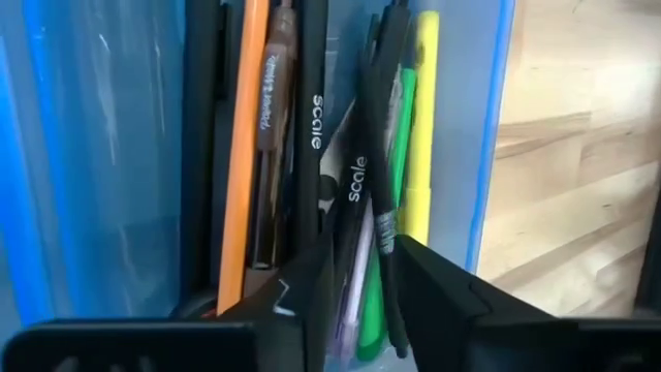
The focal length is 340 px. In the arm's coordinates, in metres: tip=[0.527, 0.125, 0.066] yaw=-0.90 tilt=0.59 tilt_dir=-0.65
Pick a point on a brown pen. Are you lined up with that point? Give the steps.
Brown pen: at (266, 226)
Where the gripper would land: (318, 224)
Offset right in the picture ≈ -0.022 m
Offset up in the picture ≈ 0.003 m
Picture right, in the arm's axes = (cos(yaw), sin(yaw)) = (cos(-0.90), sin(-0.90)) = (0.622, -0.783)
Picture up, in the arm's axes = (-sin(yaw), cos(yaw)) = (0.783, 0.622)
Move = offset right × picture right + offset up × picture up = -0.022 × (0.622, -0.783) + 0.003 × (0.783, 0.622) = (-0.011, 0.019) m
Target = tip + move = (0.527, 0.125) + (-0.011, 0.019) = (0.516, 0.144) m
Length of the move = √((-0.011)² + 0.019²) = 0.022 m
Lined up (within 0.02 m)? 0.022 ≥ 0.02, so no
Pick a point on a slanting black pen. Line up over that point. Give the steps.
Slanting black pen: at (315, 21)
Where the gripper would land: (318, 224)
Offset right in the picture ≈ 0.002 m
Offset up in the picture ≈ 0.076 m
Picture right, in the arm's axes = (cos(yaw), sin(yaw)) = (cos(-0.90), sin(-0.90)) = (0.622, -0.783)
Picture up, in the arm's axes = (-sin(yaw), cos(yaw)) = (0.783, 0.622)
Move = offset right × picture right + offset up × picture up = 0.002 × (0.622, -0.783) + 0.076 × (0.783, 0.622) = (0.061, 0.046) m
Target = tip + move = (0.527, 0.125) + (0.061, 0.046) = (0.588, 0.171) m
Length of the move = √(0.061² + 0.046²) = 0.076 m
Lined up before moving (within 0.02 m)? 0.076 ≥ 0.02, so no
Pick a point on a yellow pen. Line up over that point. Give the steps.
Yellow pen: at (418, 177)
Where the gripper would land: (318, 224)
Offset right in the picture ≈ 0.048 m
Offset up in the picture ≈ 0.015 m
Picture right, in the arm's axes = (cos(yaw), sin(yaw)) = (cos(-0.90), sin(-0.90)) = (0.622, -0.783)
Picture up, in the arm's axes = (-sin(yaw), cos(yaw)) = (0.783, 0.622)
Move = offset right × picture right + offset up × picture up = 0.048 × (0.622, -0.783) + 0.015 × (0.783, 0.622) = (0.042, -0.028) m
Target = tip + move = (0.527, 0.125) + (0.042, -0.028) = (0.569, 0.097) m
Length of the move = √(0.042² + (-0.028)²) = 0.050 m
Lined up before moving (within 0.02 m)? 0.050 ≥ 0.02, so no
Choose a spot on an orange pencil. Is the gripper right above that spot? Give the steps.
Orange pencil: at (255, 16)
Where the gripper would land: (318, 224)
Offset right in the picture ≈ -0.020 m
Offset up in the picture ≈ 0.077 m
Picture right, in the arm's axes = (cos(yaw), sin(yaw)) = (cos(-0.90), sin(-0.90)) = (0.622, -0.783)
Picture up, in the arm's axes = (-sin(yaw), cos(yaw)) = (0.783, 0.622)
Move = offset right × picture right + offset up × picture up = -0.020 × (0.622, -0.783) + 0.077 × (0.783, 0.622) = (0.048, 0.064) m
Target = tip + move = (0.527, 0.125) + (0.048, 0.064) = (0.575, 0.189) m
Length of the move = √(0.048² + 0.064²) = 0.080 m
Lined up (within 0.02 m)? 0.080 ≥ 0.02, so no
